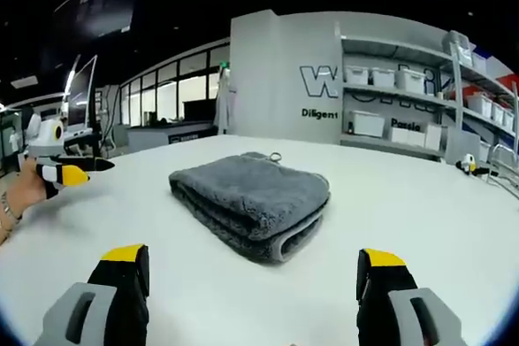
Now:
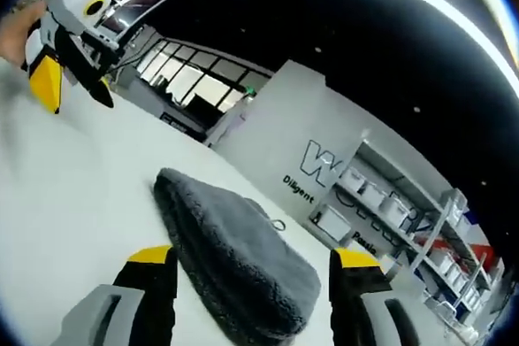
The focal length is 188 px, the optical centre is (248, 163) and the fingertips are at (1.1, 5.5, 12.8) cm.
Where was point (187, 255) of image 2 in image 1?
[206, 217]
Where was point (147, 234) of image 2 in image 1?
[176, 222]
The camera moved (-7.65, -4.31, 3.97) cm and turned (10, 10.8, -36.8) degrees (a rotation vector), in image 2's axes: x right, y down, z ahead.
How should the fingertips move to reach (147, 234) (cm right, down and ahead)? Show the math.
Match in image 1: (176, 222)
Lens distortion: too large to triangulate
Estimated depth ≈ 19.4 cm
Right of the camera ≈ -12.4 cm
Down from the camera ≈ 8.7 cm
Offset = (right, down, depth) − fingertips = (-12.4, 8.7, 19.4) − (1.1, 5.5, 12.8) = (-13.5, 3.2, 6.6) cm
Would the fingertips close on that exact spot? no
